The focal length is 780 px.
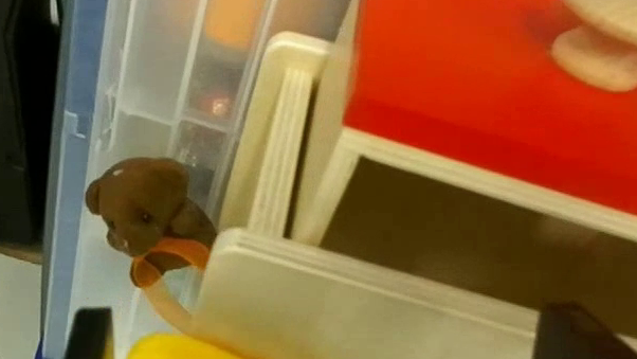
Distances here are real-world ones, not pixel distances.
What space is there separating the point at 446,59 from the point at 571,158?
38 mm

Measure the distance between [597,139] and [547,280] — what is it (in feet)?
0.109

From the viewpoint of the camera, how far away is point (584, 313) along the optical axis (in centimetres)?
16.0

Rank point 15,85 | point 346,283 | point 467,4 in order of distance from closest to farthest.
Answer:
point 346,283
point 467,4
point 15,85

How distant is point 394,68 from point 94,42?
0.137 m

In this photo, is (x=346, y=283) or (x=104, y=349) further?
(x=346, y=283)

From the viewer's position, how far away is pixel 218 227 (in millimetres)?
313

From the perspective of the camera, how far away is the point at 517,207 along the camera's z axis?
178 mm

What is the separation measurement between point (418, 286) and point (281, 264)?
0.031 meters

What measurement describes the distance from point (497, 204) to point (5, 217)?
37.1 cm

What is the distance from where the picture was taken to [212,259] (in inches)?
7.15

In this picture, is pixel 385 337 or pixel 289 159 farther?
pixel 289 159

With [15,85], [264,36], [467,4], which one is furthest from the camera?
[15,85]

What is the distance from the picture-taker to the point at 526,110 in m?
0.189

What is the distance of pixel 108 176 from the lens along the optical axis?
29.0 cm

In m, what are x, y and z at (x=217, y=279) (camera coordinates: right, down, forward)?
(-0.024, 0.024, 0.182)

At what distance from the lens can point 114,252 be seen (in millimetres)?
345

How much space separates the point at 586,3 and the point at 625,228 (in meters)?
0.051

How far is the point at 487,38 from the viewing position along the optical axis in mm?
207

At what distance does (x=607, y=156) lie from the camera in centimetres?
18.5

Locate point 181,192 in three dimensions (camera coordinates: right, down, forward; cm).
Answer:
(-5.1, 0.5, 28.7)

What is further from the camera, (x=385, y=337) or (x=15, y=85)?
(x=15, y=85)

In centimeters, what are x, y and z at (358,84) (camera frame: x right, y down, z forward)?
(0.8, -2.1, 18.3)
